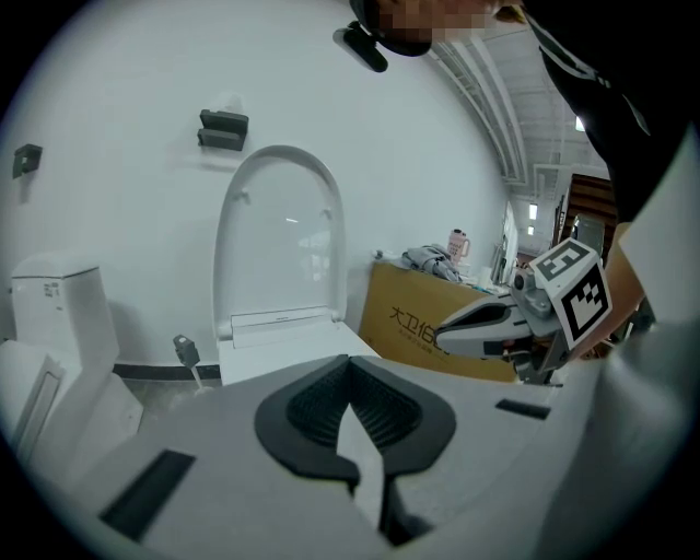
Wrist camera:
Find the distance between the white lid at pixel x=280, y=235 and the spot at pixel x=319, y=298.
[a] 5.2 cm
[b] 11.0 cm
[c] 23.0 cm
[c] 23.0 cm
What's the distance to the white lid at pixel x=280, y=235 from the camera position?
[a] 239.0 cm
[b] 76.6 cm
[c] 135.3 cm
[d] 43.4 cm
[d] 43.4 cm
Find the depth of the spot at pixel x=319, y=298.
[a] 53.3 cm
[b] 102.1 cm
[a] 53.3 cm
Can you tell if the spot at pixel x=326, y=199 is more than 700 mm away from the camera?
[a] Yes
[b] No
[b] No
